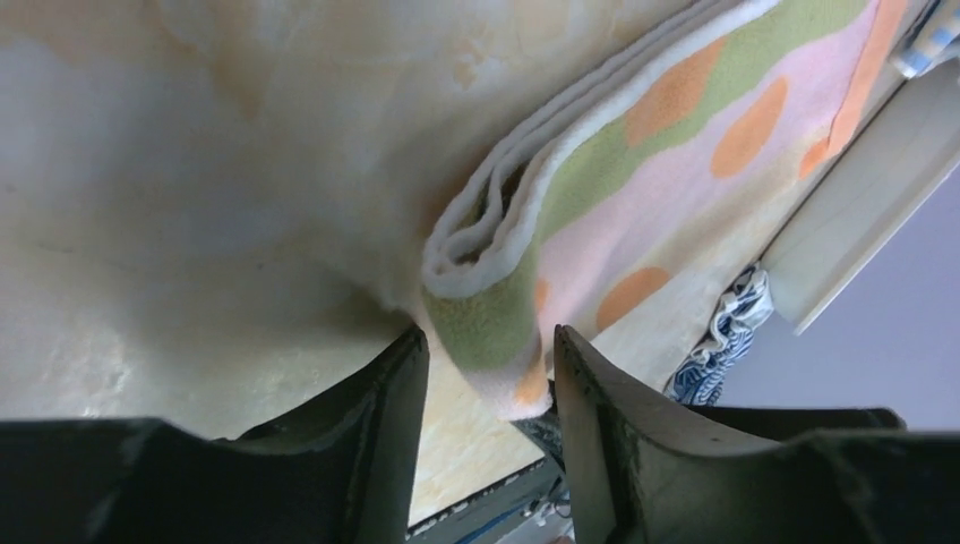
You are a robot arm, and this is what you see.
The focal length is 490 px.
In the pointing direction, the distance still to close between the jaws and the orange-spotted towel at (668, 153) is 57 millimeters.
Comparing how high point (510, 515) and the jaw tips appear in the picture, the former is lower.
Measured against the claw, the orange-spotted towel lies right.
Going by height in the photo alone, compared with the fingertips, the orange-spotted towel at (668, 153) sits higher.
